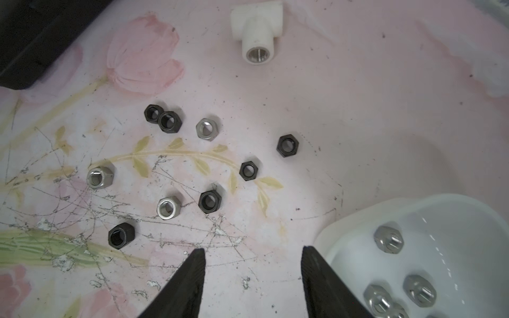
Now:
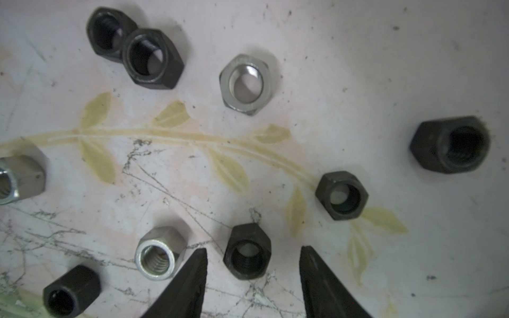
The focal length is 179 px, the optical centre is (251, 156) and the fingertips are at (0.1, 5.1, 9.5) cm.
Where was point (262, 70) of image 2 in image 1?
[212, 123]
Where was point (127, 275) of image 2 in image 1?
[149, 226]
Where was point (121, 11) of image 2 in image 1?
[158, 105]
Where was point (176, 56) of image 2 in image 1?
[179, 120]
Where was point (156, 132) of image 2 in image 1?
[169, 151]
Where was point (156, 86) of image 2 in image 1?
[170, 131]
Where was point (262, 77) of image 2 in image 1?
[212, 126]
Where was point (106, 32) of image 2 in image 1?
[151, 113]
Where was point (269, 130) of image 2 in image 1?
[218, 146]
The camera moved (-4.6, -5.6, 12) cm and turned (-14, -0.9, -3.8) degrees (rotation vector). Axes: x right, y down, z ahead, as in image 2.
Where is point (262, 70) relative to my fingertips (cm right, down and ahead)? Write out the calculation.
Match in image 1: (212, 123)
Lens distortion: small
With the camera's turn undone = (212, 123) rotated by (14, 0.9, 3.8) degrees = (216, 72)
Disparity in x = 216 - 262 = -46 px
Pixels from centre = 216 - 251 = -35 px
Depth = (focal length × move right - pixels from centre × move ahead) / disparity = (179 × (-4.6) - (-35) × 12) / (-46) = (-823.4 - (-420)) / (-46) = -403.4 / (-46) = 8.8 cm
Right of the camera ≈ 0.5 cm
Down from the camera ≈ -3.9 cm
From the fingertips = (right, down, depth) - fingertips = (0.5, -3.9, 8.8) - (0.1, 5.1, 9.5) = (0.4, -9.0, -0.7) cm
Is that point where the fingertips would close? no
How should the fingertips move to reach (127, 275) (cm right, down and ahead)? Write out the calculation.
Match in image 1: (149, 226)
Lens distortion: small
With the camera's turn undone = (149, 226) rotated by (14, 0.9, 3.8) degrees = (156, 173)
Disparity in y = 173 - 275 = -102 px
Pixels from centre = 173 - 156 = 17 px
Depth = (focal length × move down - pixels from centre × move ahead) / disparity = (179 × (-5.6) - 17 × 12) / (-102) = (-1002.4 - 204) / (-102) = -1206.4 / (-102) = 11.8 cm
Right of the camera ≈ -8.3 cm
Down from the camera ≈ 7.4 cm
From the fingertips = (right, down, depth) - fingertips = (-8.3, 7.4, 11.8) - (0.1, 5.1, 9.5) = (-8.4, 2.3, 2.3) cm
Is that point where the fingertips would close? no
